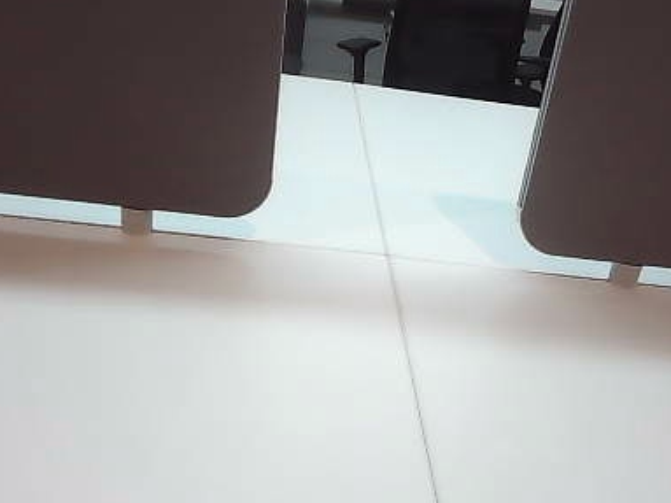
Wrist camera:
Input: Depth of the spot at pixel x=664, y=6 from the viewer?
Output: The depth is 56 centimetres.
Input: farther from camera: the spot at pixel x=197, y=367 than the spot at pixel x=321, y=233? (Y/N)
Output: N
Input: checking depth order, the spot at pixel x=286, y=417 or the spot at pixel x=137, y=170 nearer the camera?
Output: That's the spot at pixel x=286, y=417.
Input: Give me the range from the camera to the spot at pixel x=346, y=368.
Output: It's about 48 centimetres away.
